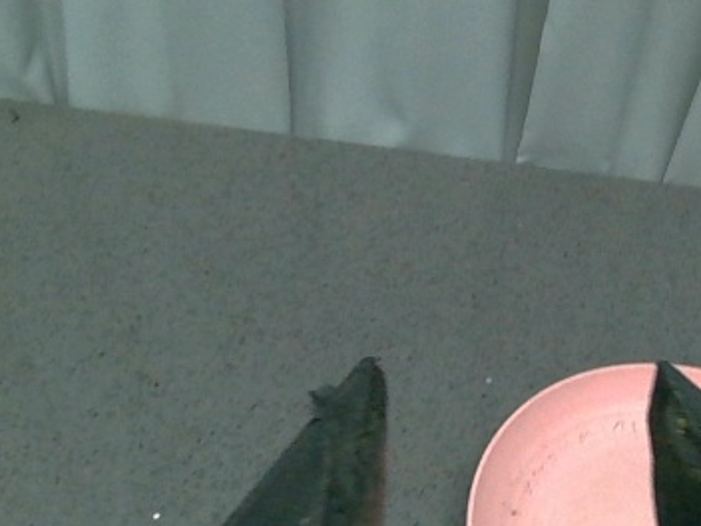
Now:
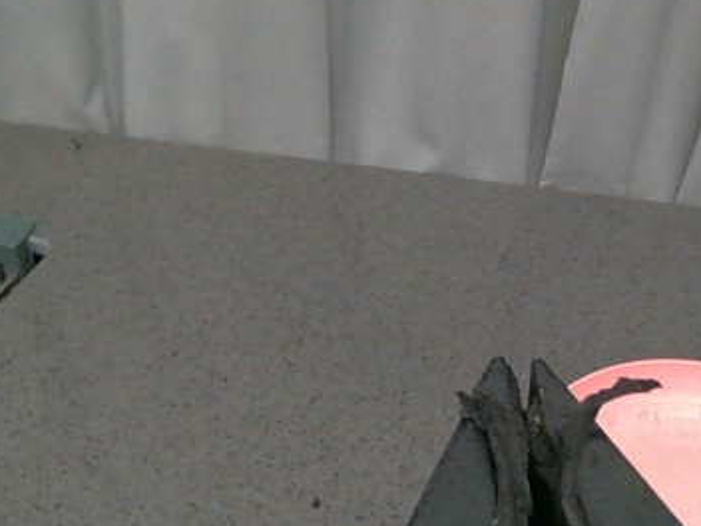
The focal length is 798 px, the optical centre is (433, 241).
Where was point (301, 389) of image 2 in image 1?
[240, 395]
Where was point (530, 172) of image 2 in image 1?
[507, 147]
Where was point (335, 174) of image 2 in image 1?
[295, 149]
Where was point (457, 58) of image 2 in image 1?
[425, 23]
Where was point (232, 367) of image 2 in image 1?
[164, 370]
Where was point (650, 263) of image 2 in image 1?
[633, 250]
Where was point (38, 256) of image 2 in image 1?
out of view
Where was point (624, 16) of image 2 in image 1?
out of view
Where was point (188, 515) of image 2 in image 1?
out of view
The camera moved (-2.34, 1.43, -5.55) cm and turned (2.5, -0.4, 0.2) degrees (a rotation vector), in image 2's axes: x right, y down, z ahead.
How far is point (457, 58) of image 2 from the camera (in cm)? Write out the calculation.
Match in image 1: (425, 23)
Lens distortion: small
With the camera's turn undone = (425, 23) rotated by (-2.5, 0.4, -0.2) degrees = (430, 60)
Parallax in x = 430 - 457 = -27 px
Pixels from centre = 430 - 433 = -3 px
Depth = (focal length * move right - pixels from centre * move ahead) / parallax = (798 * (-2.34) - (-3) * (-5.55)) / (-27) = (-1867.32 - 16.65) / (-27) = -1883.97 / (-27) = 69.8 cm
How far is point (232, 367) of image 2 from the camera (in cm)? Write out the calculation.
Match in image 1: (164, 370)
Lens distortion: small
With the camera's turn undone = (164, 370) rotated by (-2.5, 0.4, -0.2) degrees = (169, 407)
Parallax in x = 169 - 232 = -63 px
Pixels from centre = 169 - 433 = -264 px
Depth = (focal length * move right - pixels from centre * move ahead) / parallax = (798 * (-2.34) - (-264) * (-5.55)) / (-63) = (-1867.32 - 1465.2) / (-63) = -3332.52 / (-63) = 52.9 cm
